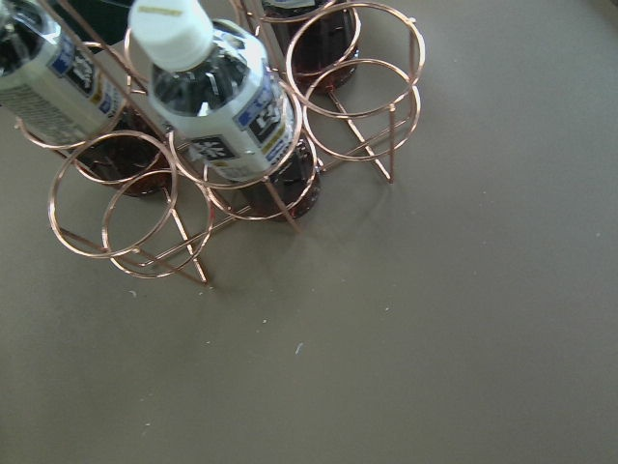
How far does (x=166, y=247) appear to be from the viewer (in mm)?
392

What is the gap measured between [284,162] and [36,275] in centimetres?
26.8

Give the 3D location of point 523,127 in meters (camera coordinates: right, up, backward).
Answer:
(0.178, 0.089, -0.373)

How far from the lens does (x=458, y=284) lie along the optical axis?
1.127 ft

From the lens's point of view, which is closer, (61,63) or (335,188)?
(61,63)

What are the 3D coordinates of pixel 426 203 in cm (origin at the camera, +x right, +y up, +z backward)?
(9.5, 2.5, -36.7)

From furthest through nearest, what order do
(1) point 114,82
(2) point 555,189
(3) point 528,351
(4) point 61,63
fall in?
(2) point 555,189 > (3) point 528,351 > (1) point 114,82 > (4) point 61,63

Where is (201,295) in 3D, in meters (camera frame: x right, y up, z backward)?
(-0.090, -0.051, -0.375)

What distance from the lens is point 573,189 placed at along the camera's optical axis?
35.1 cm

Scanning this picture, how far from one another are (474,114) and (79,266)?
14.59 inches

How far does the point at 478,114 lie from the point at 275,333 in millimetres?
250

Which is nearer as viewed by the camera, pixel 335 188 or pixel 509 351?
pixel 509 351

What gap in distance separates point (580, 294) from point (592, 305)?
1.1 centimetres

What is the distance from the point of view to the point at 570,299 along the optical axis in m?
0.328

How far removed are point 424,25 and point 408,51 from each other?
0.105ft

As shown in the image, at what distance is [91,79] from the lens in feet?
0.917

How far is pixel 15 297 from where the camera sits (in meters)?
0.403

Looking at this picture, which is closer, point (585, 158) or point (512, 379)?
point (512, 379)

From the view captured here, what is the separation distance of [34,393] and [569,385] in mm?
416

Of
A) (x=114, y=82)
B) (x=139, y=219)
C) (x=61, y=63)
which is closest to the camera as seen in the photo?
(x=61, y=63)

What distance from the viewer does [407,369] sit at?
0.331m

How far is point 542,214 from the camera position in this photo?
349mm

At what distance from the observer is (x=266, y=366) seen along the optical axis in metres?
0.349
